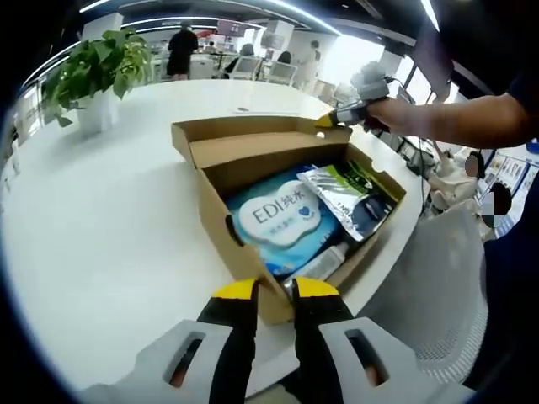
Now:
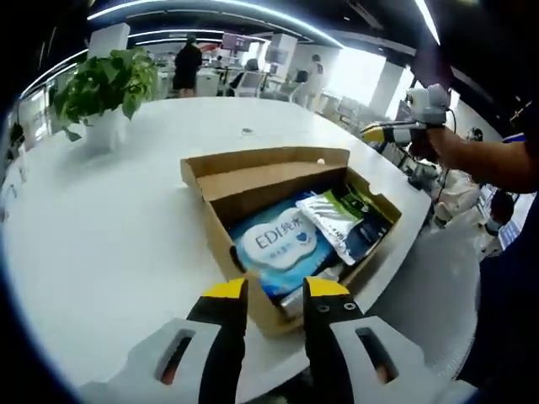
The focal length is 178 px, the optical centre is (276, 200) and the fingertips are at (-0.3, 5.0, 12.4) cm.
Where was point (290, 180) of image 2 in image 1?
[290, 150]
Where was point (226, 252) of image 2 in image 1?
[221, 225]
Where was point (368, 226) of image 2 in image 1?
[374, 202]
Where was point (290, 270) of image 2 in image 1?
[292, 247]
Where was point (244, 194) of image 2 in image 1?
[241, 162]
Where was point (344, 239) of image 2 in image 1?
[350, 214]
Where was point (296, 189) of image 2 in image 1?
[297, 162]
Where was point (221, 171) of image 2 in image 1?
[216, 136]
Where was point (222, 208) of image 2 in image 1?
[217, 177]
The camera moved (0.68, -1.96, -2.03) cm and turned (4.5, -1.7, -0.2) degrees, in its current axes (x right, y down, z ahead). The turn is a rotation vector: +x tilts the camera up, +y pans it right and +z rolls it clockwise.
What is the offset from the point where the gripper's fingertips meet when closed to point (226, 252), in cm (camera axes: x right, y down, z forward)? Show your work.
Same point in image 1: (221, 225)
Lens distortion: too large to triangulate
Depth by eye ≈ 17.0 cm
Right of the camera ≈ -5.1 cm
Down from the camera ≈ 5.3 cm
From the fingertips = (right, down, depth) - fingertips = (-5.1, 5.3, 17.0) - (-0.3, 5.0, 12.4) = (-4.8, 0.3, 4.6) cm
Between the fingers? no
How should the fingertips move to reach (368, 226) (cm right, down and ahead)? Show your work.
Same point in image 1: (374, 202)
Lens distortion: too large to triangulate
Depth by eye ≈ 25.2 cm
Right of the camera ≈ 14.5 cm
Down from the camera ≈ 4.2 cm
From the fingertips = (right, down, depth) - fingertips = (14.5, 4.2, 25.2) - (-0.3, 5.0, 12.4) = (14.8, -0.8, 12.8) cm
Between the fingers? no
